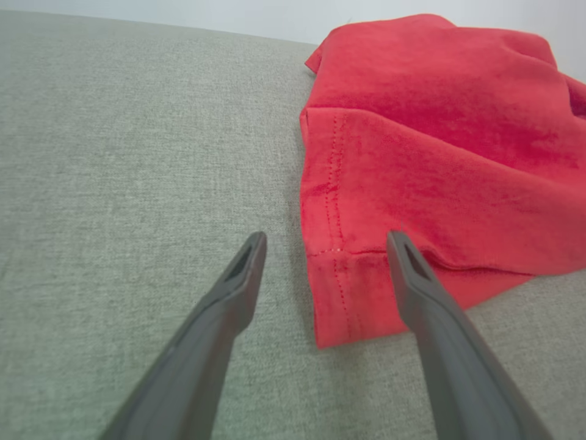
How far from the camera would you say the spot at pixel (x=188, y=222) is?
about 143 millimetres
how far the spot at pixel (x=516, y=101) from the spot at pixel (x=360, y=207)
about 128 millimetres
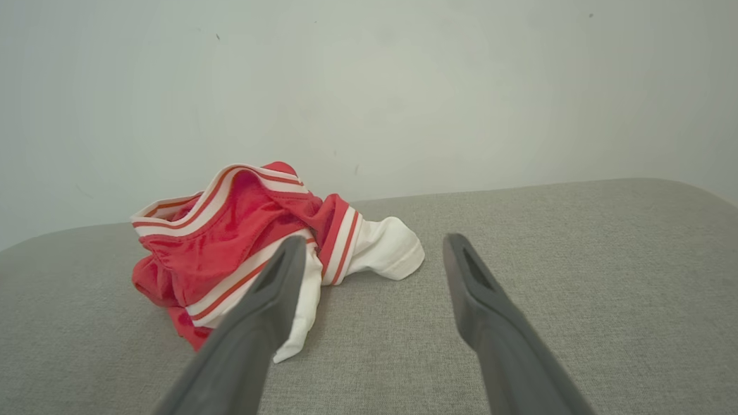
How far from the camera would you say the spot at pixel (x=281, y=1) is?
about 560 millimetres
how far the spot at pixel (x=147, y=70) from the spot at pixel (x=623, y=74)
about 788 millimetres
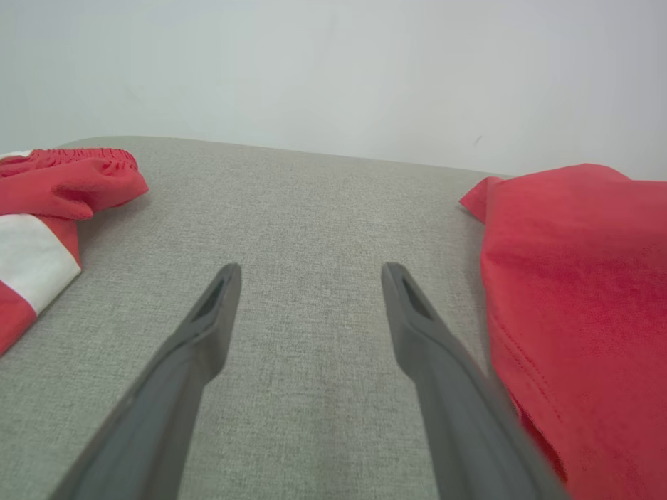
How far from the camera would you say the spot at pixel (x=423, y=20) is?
about 514 millimetres
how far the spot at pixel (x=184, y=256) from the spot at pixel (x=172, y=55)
about 450 millimetres
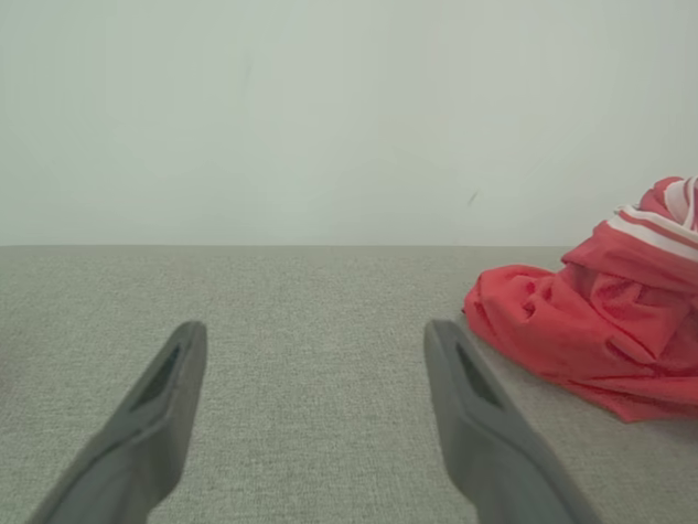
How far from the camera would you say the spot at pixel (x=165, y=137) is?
about 589 millimetres
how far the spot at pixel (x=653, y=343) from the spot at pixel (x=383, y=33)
about 442 millimetres
